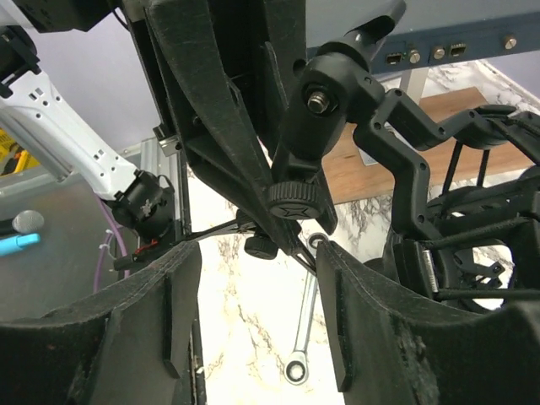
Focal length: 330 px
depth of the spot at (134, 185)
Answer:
Approx. 53.2 cm
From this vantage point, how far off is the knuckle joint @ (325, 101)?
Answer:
Approx. 9.9 cm
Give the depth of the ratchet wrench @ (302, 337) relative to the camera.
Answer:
Approx. 47.0 cm
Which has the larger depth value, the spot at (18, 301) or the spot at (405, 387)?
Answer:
The spot at (18, 301)
